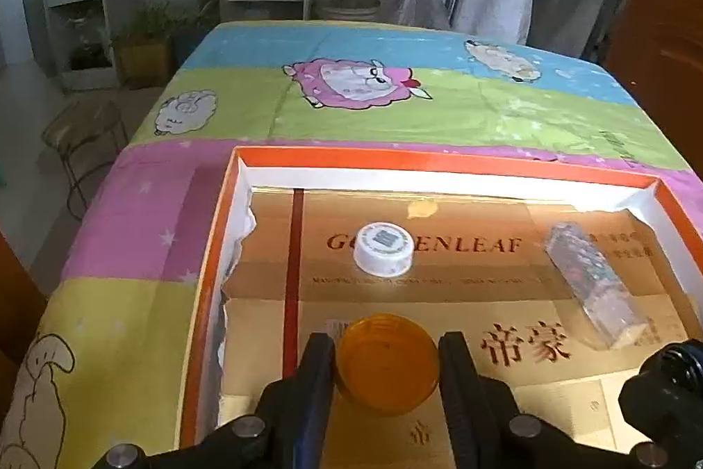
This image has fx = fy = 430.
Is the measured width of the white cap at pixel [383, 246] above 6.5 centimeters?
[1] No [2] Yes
1
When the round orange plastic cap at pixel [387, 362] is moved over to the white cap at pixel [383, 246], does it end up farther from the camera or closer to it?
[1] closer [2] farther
2
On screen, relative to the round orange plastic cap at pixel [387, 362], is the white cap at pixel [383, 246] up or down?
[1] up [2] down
1
